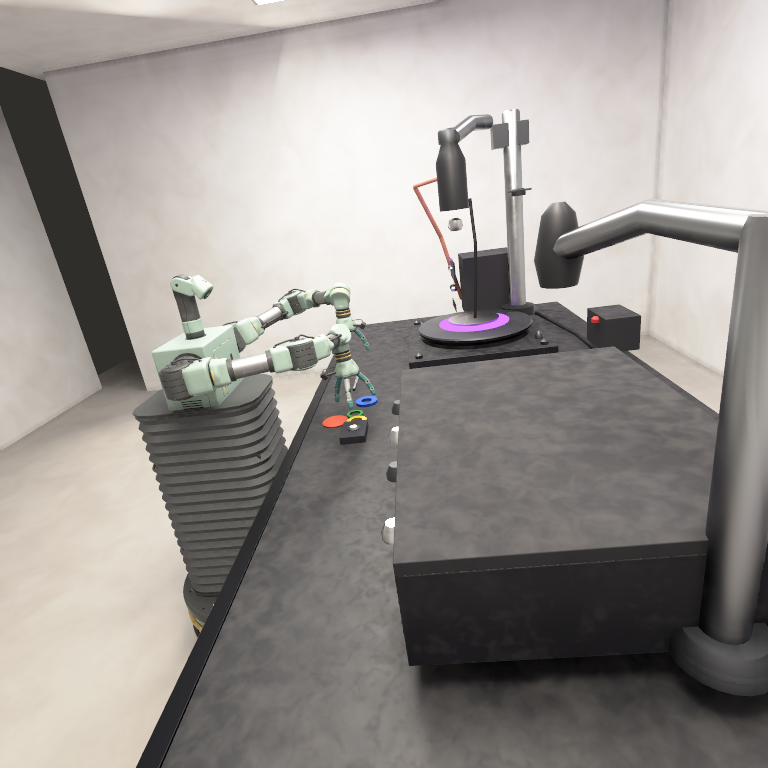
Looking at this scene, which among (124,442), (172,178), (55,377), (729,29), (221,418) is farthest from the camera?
(55,377)

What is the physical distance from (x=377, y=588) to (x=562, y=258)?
2.491 feet

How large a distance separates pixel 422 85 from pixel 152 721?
4507 millimetres

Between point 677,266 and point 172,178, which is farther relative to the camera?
point 172,178

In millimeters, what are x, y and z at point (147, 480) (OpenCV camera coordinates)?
(-1606, 655, 3303)

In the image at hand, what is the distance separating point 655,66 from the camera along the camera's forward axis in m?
3.940

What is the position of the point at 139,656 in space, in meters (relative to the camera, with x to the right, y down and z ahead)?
(-0.969, 1.080, 1.928)

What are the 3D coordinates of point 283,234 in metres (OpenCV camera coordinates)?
(-0.939, -1.397, 4.548)

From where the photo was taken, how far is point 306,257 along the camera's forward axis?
4.613 m

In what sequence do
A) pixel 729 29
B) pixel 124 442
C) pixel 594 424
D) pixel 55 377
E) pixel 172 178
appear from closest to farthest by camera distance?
pixel 594 424 → pixel 729 29 → pixel 124 442 → pixel 172 178 → pixel 55 377

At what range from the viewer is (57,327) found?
16.256ft

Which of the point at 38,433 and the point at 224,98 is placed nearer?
the point at 224,98

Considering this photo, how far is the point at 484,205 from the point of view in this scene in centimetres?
437.5

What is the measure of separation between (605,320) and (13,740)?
2643 mm

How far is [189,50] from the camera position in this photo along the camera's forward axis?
4054mm

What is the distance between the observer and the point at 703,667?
695 mm

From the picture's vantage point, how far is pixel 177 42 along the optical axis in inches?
154.93

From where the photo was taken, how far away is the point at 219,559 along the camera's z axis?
177.6cm

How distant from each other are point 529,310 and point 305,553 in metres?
2.034

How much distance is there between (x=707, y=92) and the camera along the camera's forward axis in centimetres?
343.3

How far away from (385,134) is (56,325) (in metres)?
3.761

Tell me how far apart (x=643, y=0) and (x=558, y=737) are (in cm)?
498.7
